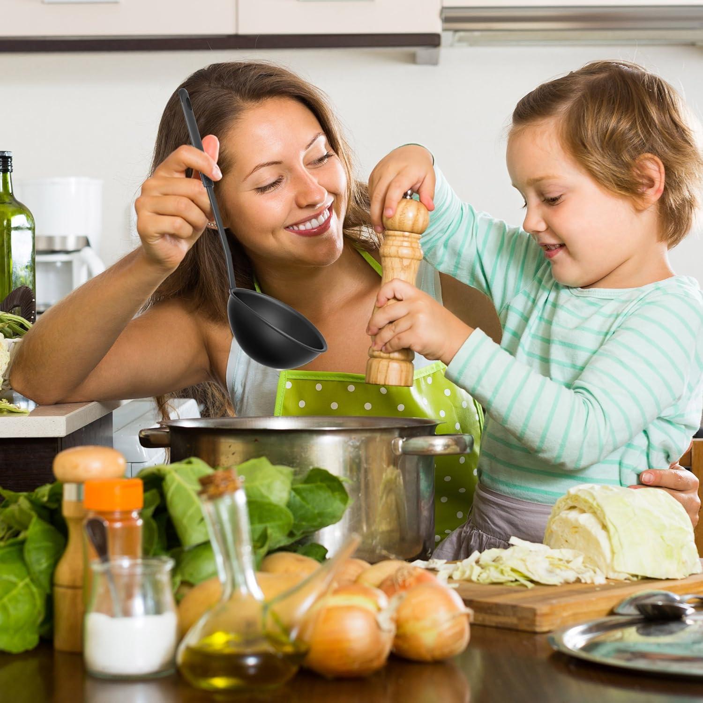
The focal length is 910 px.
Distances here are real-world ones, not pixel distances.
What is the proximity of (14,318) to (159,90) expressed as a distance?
70.4 inches

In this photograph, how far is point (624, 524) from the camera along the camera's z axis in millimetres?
768

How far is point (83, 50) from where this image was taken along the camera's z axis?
260cm

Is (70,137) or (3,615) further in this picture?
(70,137)

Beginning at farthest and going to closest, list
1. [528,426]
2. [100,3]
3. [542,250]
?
[100,3] → [542,250] → [528,426]

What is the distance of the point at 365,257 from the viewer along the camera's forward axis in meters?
1.60

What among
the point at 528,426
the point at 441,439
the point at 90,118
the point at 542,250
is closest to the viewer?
the point at 441,439

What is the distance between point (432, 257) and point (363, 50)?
68.5 inches

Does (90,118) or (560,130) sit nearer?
(560,130)

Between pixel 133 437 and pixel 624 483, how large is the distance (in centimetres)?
97

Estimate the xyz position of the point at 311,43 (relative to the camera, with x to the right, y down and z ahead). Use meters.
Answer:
(-0.11, -0.86, 2.52)

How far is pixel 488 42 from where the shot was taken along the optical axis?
287cm

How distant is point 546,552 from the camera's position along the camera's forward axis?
77 centimetres

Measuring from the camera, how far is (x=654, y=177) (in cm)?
109

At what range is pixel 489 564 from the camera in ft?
2.48

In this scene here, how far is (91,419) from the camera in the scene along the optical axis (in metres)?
1.32

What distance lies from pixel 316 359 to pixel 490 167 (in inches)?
67.7

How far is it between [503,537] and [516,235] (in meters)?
0.45

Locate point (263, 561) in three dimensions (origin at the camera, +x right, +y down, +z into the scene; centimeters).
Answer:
(-6, 15, 65)

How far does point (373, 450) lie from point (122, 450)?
103 cm

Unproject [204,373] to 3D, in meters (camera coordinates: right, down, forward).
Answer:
(-0.26, 0.04, 1.60)

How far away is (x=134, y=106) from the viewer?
301 centimetres
